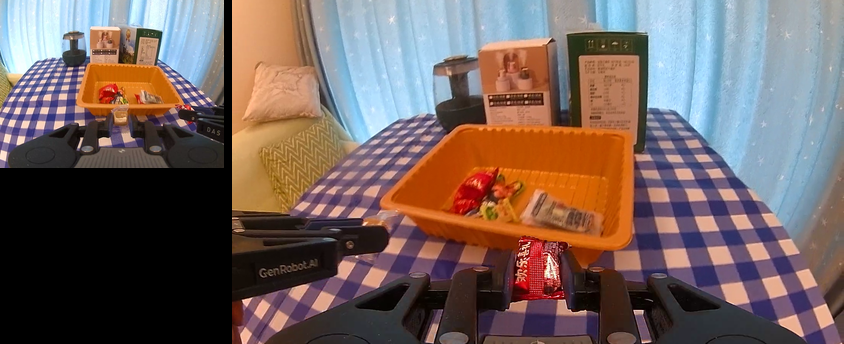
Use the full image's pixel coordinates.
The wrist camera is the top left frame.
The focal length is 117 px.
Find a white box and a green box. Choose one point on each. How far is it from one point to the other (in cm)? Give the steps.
White box: pixel (105, 44), depth ≈ 48.0 cm
Green box: pixel (141, 46), depth ≈ 44.0 cm
Offset across the image ≈ 15.0 cm
Depth offset = 48.0 − 44.0 = 4.0 cm
Distance = √(offset across the image² + depth offset²) = √(15.0² + 4.0²) = 15.5 cm
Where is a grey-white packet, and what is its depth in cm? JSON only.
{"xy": [150, 97], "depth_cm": 32.0}
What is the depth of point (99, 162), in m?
0.049
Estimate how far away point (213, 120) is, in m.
0.108
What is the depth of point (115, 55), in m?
0.516
